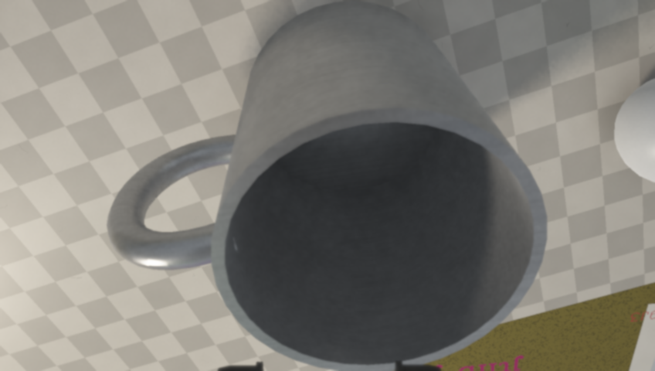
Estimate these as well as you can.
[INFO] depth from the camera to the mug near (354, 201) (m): 0.203
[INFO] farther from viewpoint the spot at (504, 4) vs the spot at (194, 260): spot at (504, 4)
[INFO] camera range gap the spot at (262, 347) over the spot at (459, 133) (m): 0.159
